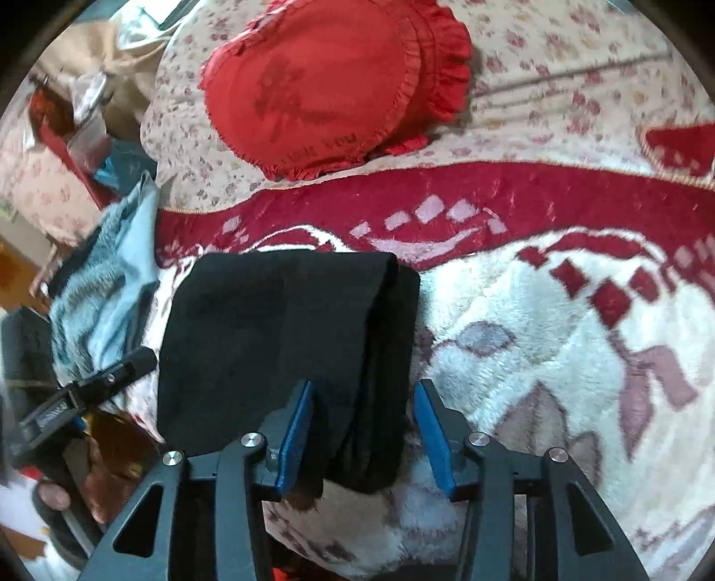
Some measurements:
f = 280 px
the folded pants at [286, 349] observed depth: 14.6 centimetres.
depth of the blanket at [559, 358]: 11.3 centimetres.
estimated depth of the surface at [282, 210]: 29.6 centimetres.
